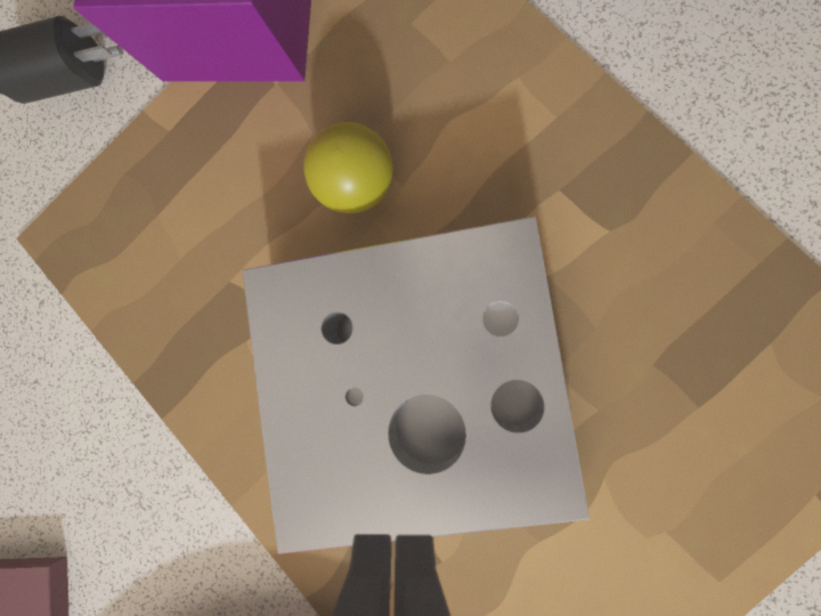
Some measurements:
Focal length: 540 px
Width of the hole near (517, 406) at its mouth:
2.1 cm
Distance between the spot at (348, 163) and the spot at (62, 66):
15.9 cm
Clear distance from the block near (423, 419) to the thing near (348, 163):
2.0 cm
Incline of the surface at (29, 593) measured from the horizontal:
0 deg
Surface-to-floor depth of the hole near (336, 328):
2.4 cm
